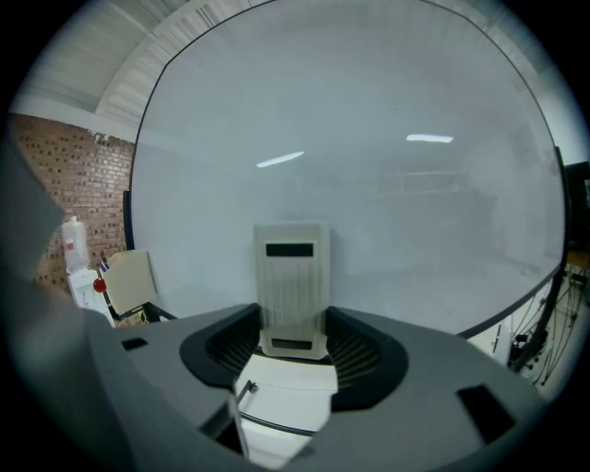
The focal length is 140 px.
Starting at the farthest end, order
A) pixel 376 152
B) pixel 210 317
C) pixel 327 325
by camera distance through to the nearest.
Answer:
pixel 376 152, pixel 327 325, pixel 210 317

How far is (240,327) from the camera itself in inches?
2.78

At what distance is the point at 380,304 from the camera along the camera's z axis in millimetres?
119

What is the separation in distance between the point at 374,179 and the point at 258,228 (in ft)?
0.370

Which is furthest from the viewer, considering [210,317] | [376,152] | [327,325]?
[376,152]

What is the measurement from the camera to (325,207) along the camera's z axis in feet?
0.419

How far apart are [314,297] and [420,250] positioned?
0.115m

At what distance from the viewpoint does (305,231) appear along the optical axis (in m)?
0.090

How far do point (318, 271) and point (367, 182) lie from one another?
0.310ft

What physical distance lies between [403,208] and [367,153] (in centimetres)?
6.3

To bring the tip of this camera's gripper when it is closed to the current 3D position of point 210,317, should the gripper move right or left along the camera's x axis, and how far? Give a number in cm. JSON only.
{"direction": "left", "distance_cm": 3.8}

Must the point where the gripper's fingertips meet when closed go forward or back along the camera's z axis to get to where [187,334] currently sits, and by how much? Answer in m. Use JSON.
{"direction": "back", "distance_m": 0.064}

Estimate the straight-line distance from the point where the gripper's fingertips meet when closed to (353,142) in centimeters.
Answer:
15.9

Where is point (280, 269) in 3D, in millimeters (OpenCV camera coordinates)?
(-8, 24, 90)

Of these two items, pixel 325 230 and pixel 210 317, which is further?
pixel 325 230

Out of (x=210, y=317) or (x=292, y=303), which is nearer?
(x=210, y=317)

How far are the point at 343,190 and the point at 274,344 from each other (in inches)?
5.66

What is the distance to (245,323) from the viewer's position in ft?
0.253

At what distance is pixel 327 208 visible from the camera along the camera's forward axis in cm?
12.7

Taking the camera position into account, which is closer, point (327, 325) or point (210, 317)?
point (210, 317)

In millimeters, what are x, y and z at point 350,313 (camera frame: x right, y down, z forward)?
(35, 48, 73)

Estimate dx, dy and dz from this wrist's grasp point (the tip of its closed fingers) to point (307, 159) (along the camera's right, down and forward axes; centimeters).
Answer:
(2.2, -12.8, 2.3)

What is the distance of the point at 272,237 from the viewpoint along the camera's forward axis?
9.1 centimetres

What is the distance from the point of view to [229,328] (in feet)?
0.194

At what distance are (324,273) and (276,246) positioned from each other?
3.6 cm

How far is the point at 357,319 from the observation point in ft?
0.207

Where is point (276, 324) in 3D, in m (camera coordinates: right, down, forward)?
(-0.012, 0.067, 0.092)
